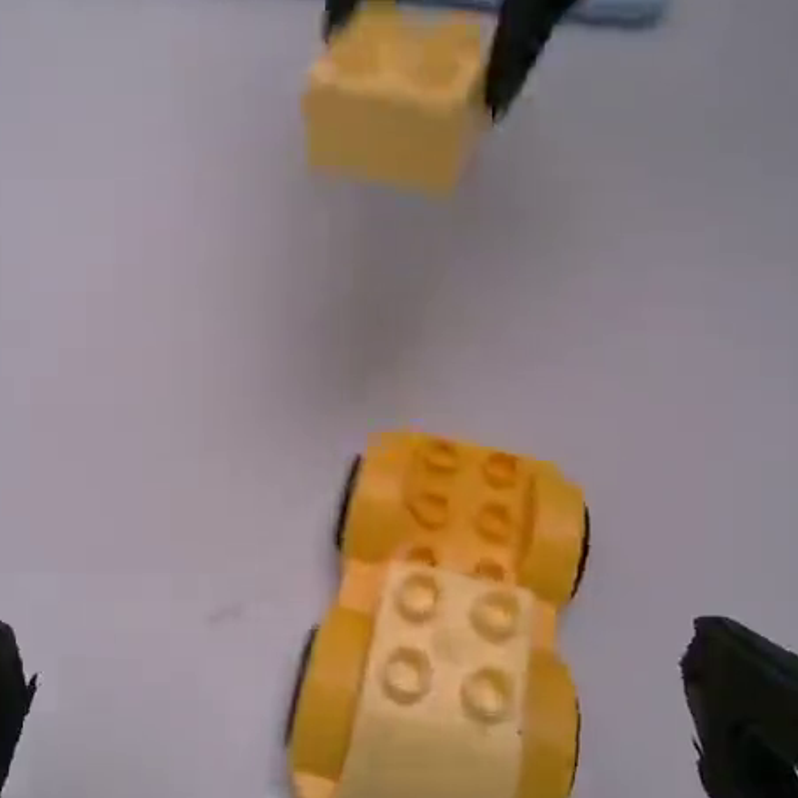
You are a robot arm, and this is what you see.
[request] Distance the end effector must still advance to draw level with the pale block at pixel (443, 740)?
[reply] 0.017 metres
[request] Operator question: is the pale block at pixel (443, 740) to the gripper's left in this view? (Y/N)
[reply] N
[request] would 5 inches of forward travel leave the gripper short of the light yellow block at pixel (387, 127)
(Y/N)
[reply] N
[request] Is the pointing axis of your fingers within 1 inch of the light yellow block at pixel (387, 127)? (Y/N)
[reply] N
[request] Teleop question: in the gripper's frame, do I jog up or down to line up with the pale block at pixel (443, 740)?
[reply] down
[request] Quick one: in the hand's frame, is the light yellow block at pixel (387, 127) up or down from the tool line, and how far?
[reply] up 0.064 metres
